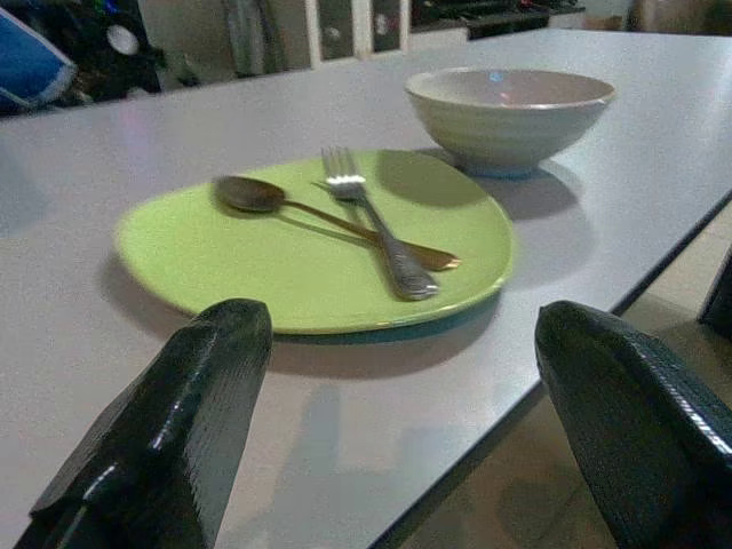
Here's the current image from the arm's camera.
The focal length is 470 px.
Can you estimate how far pixel column 14, row 225 is from the plate at column 310, row 245? A rough figure will do. Don't use digits.
two hundred thirty-one millimetres
Can you estimate how far pixel column 428, row 358 is from pixel column 623, row 383? A rough figure will do. Don't use digits.
one hundred twenty-eight millimetres
Can you estimate how far pixel column 309, row 341 is from pixel column 498, row 351? A rough figure will do. Don't use digits.
eighty-three millimetres
Can you estimate how far pixel column 531, row 284 is from pixel column 467, row 339? A rough figure will do. Don't use digits.
fifty-nine millimetres
